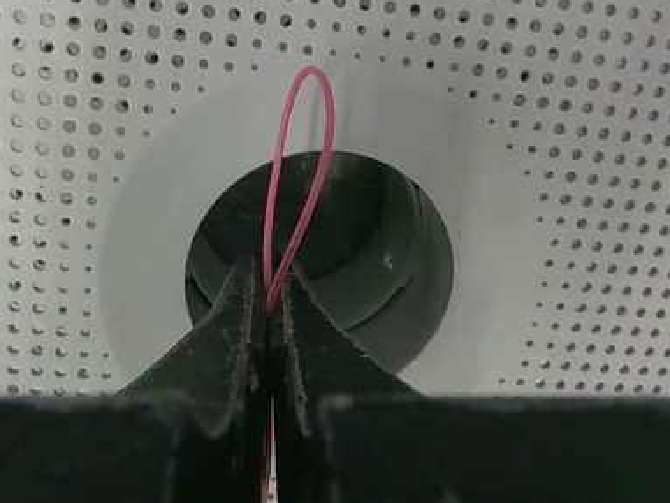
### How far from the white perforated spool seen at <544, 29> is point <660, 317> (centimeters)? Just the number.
6.9

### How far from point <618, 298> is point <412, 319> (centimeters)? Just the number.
4.4

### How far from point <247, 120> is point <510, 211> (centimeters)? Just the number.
5.7

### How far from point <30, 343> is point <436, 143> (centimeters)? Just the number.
9.0

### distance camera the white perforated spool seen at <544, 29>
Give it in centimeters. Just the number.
13.0

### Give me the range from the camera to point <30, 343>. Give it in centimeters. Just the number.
13.6

